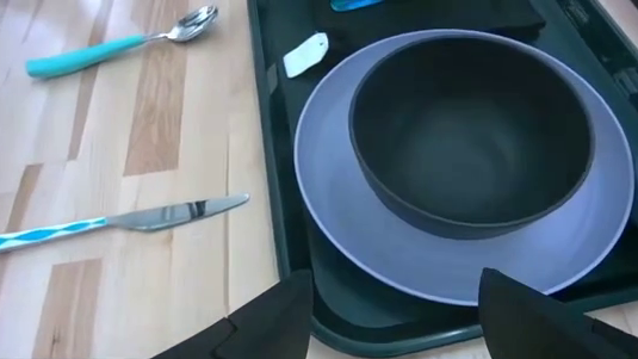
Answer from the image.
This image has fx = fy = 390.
> Distance the end effector must still advance to draw level with the plate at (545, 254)?
151 millimeters
> Sideways adjustment for the utensil at (66, 63)?
301 millimeters to the left
> Left or right: where is the plate relative to the jaws?
right
> How much does the wrist need to advance for the fingertips to be even with the utensil at (66, 63)?
316 millimeters
